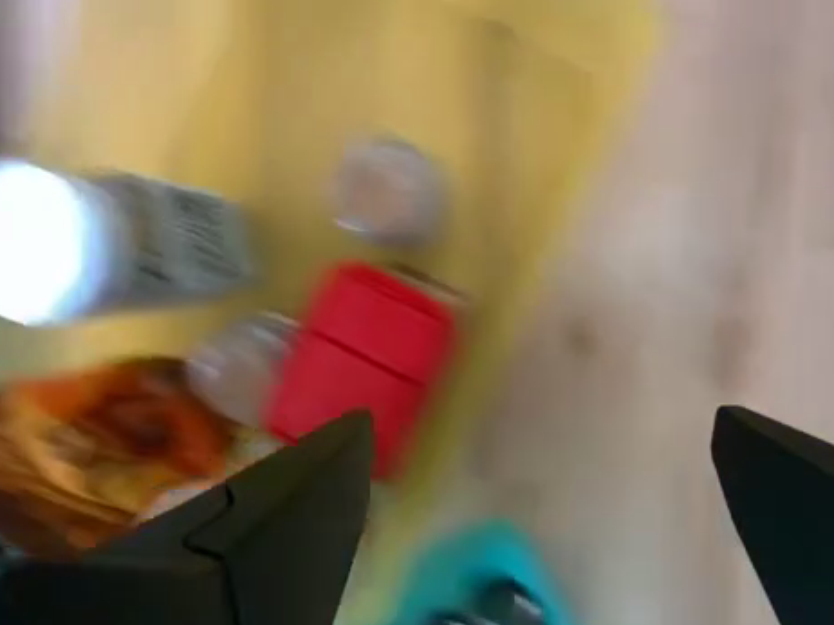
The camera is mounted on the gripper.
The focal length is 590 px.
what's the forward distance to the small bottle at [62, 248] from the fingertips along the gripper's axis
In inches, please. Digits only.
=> 2.5
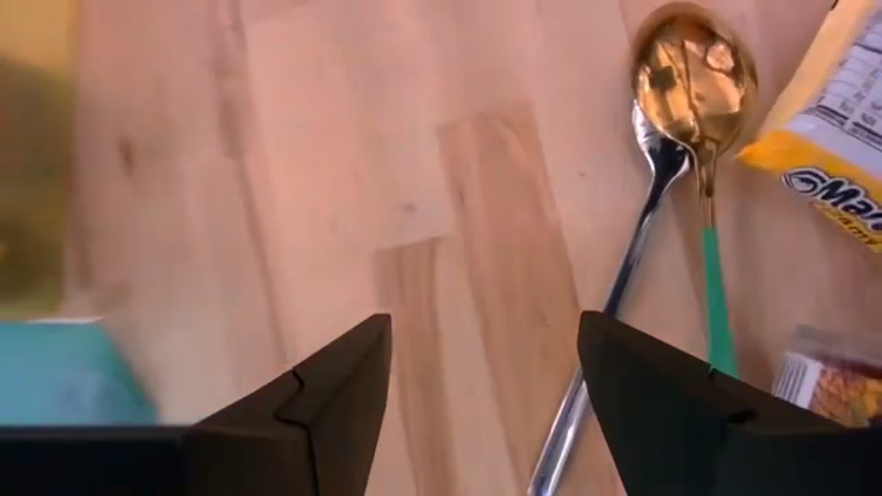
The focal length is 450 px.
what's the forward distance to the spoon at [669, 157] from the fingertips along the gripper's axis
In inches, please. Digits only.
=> 3.0
